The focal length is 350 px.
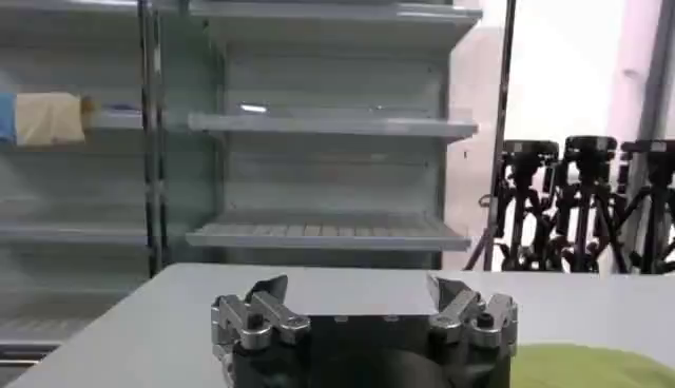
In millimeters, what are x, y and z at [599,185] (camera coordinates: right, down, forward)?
(980, -50, 1295)

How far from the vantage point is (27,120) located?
3.374 ft

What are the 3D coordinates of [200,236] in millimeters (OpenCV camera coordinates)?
(-436, 122, 1098)

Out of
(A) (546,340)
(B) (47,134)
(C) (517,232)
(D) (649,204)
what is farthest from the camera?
(D) (649,204)

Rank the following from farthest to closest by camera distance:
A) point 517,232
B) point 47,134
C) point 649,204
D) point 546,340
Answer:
1. point 649,204
2. point 517,232
3. point 47,134
4. point 546,340

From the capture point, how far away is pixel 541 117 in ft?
5.409

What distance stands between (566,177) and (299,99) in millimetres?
1051

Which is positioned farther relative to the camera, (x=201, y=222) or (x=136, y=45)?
(x=136, y=45)

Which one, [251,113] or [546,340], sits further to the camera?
[251,113]

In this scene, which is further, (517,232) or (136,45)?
(136,45)

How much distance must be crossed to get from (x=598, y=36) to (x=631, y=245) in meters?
0.979

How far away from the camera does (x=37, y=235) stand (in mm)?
1083

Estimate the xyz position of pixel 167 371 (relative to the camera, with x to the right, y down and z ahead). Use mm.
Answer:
(-175, 177, 352)

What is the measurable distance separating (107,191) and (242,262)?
2.069ft

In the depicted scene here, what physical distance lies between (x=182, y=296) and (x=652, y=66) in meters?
2.208

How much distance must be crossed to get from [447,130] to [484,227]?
0.592 metres

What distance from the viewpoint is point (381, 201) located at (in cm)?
146.6

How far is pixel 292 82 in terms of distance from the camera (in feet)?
4.647

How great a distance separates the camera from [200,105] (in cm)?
122.5

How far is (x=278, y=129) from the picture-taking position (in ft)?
3.467

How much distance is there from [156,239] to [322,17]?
2.689 feet

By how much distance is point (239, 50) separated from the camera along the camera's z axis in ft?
4.567

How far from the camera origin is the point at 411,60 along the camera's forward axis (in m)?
1.424
